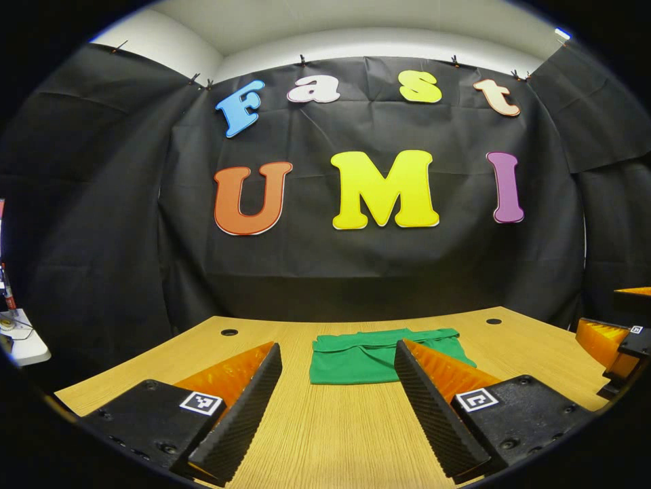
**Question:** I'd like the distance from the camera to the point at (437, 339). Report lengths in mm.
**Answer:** 442 millimetres

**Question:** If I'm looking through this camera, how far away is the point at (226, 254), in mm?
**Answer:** 701 millimetres

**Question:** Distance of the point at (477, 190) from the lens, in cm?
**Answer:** 59.0 centimetres

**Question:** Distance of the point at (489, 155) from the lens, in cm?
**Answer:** 55.2 centimetres

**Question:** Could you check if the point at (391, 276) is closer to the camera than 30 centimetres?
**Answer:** No

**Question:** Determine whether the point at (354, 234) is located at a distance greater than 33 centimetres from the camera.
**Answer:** Yes

